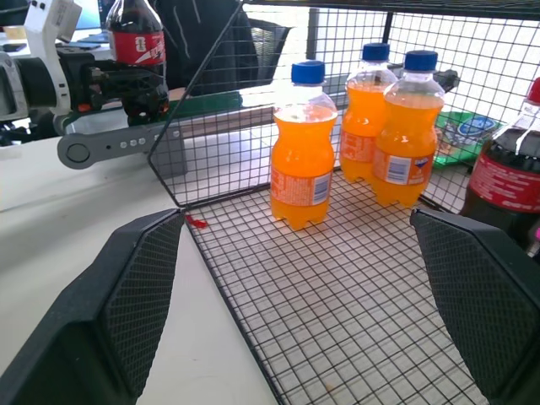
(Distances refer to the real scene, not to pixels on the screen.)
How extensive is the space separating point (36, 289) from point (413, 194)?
0.381 metres

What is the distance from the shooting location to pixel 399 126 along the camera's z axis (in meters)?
0.335

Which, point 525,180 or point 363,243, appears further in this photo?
point 363,243

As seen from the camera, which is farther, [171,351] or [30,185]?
[30,185]

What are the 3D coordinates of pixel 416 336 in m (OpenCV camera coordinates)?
(0.112, 0.100, 0.246)

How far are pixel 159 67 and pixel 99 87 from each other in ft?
0.267

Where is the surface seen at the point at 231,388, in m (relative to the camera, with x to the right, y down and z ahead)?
(-0.022, 0.122, 0.216)

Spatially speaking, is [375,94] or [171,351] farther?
[375,94]

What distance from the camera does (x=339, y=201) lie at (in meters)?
0.396

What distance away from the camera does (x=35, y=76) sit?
31.9cm

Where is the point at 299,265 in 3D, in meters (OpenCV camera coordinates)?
(0.031, 0.059, 0.311)

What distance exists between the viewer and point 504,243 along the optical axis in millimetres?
70

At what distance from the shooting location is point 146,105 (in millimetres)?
408

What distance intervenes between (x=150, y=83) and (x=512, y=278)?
0.409 meters

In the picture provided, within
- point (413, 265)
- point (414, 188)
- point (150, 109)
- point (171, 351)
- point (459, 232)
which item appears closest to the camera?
point (459, 232)

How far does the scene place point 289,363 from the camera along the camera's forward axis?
230 millimetres

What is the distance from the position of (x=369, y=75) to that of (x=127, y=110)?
0.957 ft

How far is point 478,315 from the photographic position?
7.0cm

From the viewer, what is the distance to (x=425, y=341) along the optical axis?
24.3 centimetres

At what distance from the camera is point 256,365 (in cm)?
23.0

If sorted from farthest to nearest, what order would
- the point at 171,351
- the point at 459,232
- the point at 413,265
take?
the point at 413,265 > the point at 171,351 > the point at 459,232

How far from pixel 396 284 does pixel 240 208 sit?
0.186 m

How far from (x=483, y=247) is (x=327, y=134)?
0.803 ft
